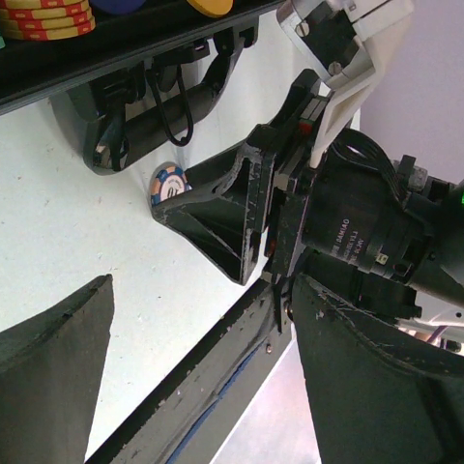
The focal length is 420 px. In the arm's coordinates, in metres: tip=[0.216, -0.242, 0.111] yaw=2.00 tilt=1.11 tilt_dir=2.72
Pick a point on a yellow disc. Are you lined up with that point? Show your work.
Yellow disc: pixel (54, 34)
Spot straight below the gripper: (25, 243)
Offset right in the image ≈ -0.008 m, ignoring height (the point only appears right of the landing spot because of the viewpoint)
Offset up in the image ≈ 0.090 m
Image right, in the arm's axes = (cos(yaw), sin(yaw)) = (cos(2.00), sin(2.00)) = (-0.416, 0.909)
Image up, in the arm's axes = (-sin(yaw), cos(yaw)) = (-0.909, -0.416)
Move = offset right × image right + offset up × image up = -0.008 × (-0.416, 0.909) + 0.090 × (-0.909, -0.416) = (-0.078, -0.045) m
Target = tip + move = (0.216, -0.242) + (-0.078, -0.045) = (0.138, -0.287) m
Length of the move = √((-0.078)² + (-0.045)²) = 0.090 m
Lined up (within 0.02 m)? 0.090 ≥ 0.02, so no
